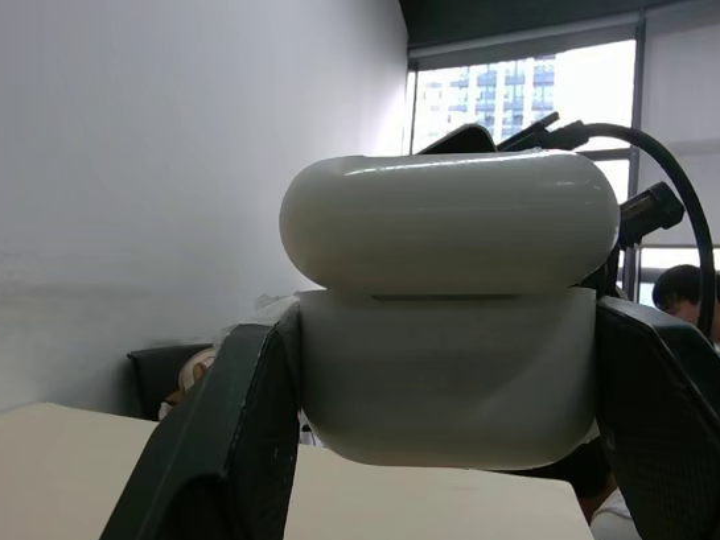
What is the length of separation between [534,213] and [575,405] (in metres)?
0.03

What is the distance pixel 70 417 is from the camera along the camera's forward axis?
817 millimetres

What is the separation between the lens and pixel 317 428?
0.306 feet

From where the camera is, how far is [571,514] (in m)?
0.54

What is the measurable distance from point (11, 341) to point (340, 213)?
98.2 cm

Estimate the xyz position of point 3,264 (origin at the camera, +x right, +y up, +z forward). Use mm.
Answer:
(-584, 8, 867)

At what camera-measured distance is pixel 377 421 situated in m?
0.09

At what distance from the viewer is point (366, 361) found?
0.09 m

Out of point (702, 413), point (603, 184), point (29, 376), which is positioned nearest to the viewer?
point (702, 413)

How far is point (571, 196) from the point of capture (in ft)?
0.26

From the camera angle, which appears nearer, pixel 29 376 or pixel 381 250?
pixel 381 250

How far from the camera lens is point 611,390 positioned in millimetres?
83

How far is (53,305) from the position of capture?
3.092 feet

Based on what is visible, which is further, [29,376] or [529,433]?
[29,376]

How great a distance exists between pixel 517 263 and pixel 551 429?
2.8 centimetres

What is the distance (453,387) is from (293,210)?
1.55 inches

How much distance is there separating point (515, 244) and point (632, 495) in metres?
0.04

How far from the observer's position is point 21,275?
89.4 cm

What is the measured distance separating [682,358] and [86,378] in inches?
43.56

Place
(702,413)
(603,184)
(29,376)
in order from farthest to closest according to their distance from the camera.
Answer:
(29,376)
(603,184)
(702,413)

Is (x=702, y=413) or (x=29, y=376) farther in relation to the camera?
(x=29, y=376)

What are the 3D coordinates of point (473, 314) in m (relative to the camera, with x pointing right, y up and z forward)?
(0.019, -0.008, 0.086)

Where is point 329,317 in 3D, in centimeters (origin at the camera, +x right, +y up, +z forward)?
(-0.5, -0.8, 9.1)
